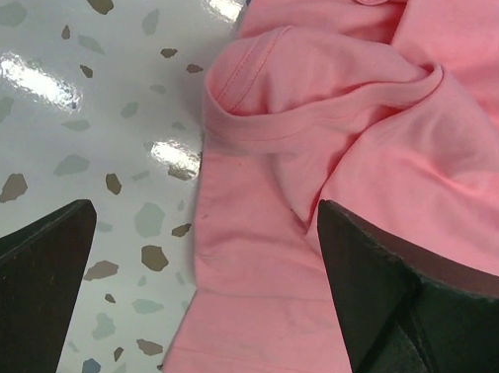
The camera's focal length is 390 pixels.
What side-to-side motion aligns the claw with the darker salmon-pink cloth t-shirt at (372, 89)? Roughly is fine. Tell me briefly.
0.09 m to the right, approximately.
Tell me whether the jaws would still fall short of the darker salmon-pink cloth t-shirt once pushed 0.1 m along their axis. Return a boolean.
false
